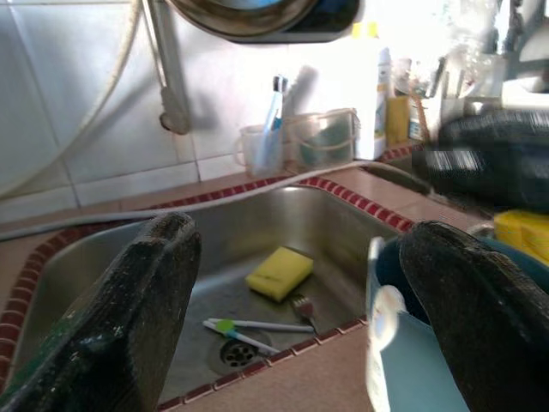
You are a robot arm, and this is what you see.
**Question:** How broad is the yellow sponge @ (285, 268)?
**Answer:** The yellow sponge @ (285, 268) is approximately 3.6 in in width.

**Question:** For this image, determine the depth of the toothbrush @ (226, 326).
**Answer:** Measured from the camera, the toothbrush @ (226, 326) is 19.0 in away.

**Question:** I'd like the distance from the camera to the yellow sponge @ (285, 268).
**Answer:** The depth of the yellow sponge @ (285, 268) is 22.0 in.

